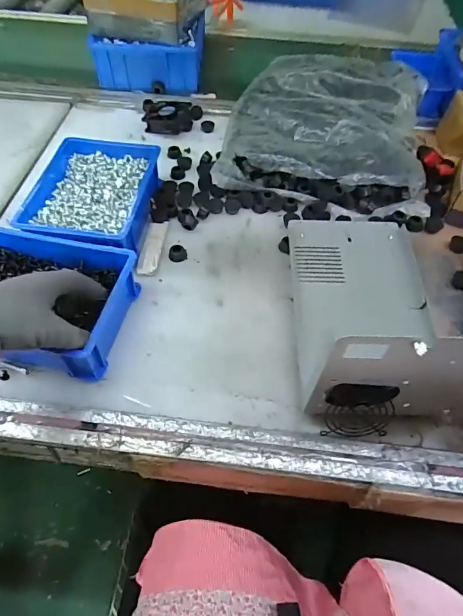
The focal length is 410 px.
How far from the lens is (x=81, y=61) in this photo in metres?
0.979

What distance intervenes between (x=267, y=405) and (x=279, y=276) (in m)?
0.175

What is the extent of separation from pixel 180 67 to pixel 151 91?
0.237 feet

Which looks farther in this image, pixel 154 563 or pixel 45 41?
pixel 45 41

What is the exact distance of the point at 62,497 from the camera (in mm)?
1058

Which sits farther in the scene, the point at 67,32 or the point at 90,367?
the point at 67,32

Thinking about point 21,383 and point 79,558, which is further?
point 79,558

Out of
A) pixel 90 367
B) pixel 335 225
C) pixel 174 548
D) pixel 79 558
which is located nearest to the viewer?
pixel 90 367

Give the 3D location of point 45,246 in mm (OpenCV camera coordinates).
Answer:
(-225, -75, 497)

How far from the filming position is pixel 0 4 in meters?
1.099

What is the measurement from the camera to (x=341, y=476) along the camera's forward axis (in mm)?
394

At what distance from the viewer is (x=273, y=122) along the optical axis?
668 mm

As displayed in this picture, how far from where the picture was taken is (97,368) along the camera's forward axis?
44.2 cm

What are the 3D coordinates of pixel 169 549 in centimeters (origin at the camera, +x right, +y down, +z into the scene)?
(-7.5, 29.2, 49.5)

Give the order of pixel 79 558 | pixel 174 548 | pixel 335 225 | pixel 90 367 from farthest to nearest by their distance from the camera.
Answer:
pixel 79 558 → pixel 335 225 → pixel 174 548 → pixel 90 367

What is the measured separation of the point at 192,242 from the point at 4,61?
2.560 feet

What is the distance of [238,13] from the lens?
96.3cm

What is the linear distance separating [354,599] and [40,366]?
43.4 cm

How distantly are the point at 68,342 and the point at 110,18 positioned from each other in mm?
620

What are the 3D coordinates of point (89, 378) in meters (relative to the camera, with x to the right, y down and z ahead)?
(-0.154, 0.076, 0.445)

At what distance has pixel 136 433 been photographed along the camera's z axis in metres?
0.414

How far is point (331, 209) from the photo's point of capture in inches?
23.48

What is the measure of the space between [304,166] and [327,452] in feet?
1.271
